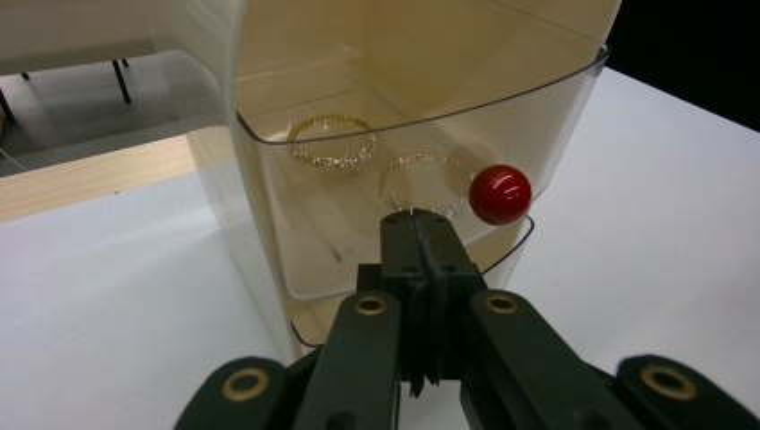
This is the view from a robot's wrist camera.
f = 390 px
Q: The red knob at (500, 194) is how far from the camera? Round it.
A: 11 centimeters.
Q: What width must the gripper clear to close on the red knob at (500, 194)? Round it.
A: 2 centimeters.
